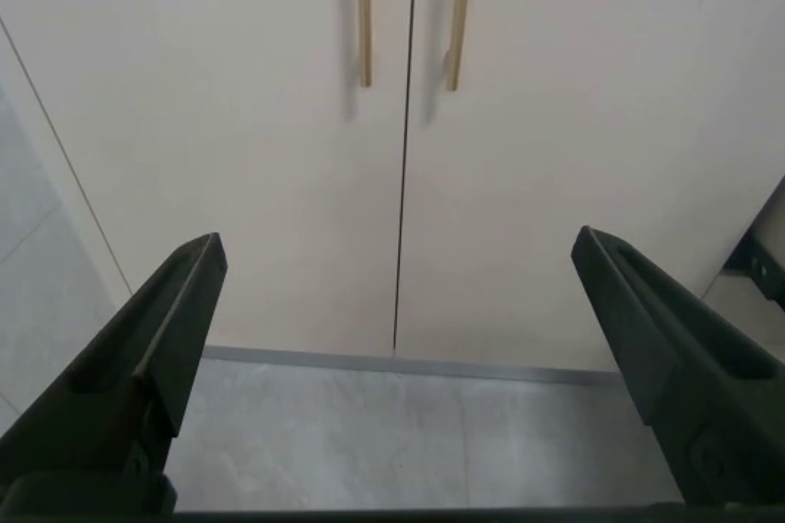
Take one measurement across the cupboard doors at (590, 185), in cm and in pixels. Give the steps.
Physical size ≈ 37.8 cm
Endpoints: (407, 185), (775, 185)
Size in the image = 775 − 407 = 368 px
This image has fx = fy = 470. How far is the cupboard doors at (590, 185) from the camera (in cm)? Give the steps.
Depth = focal length × physical size ÷ size in the image = 470 × 37.8 ÷ 368 = 48.3 cm
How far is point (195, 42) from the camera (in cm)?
43.5
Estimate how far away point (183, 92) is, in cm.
47.0
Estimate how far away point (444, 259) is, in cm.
58.5
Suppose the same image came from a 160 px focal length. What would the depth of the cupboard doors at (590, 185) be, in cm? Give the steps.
Depth = focal length × physical size ÷ size in the image = 160 × 37.8 ÷ 368 = 16.4 cm
